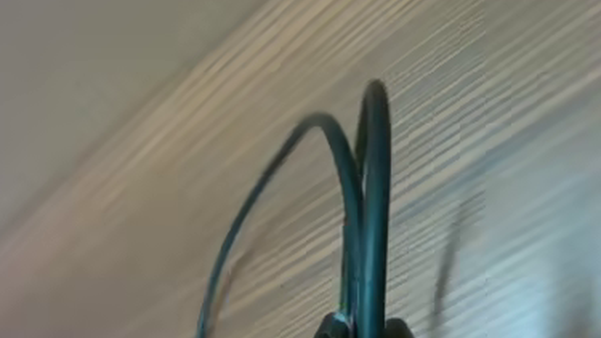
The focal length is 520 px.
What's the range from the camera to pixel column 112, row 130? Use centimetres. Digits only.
38.0
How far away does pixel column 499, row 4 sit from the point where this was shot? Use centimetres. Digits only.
23.5
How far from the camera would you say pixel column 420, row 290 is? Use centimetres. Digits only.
22.3
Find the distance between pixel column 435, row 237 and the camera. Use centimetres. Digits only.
22.5
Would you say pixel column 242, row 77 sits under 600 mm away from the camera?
yes
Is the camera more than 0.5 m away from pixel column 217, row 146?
no
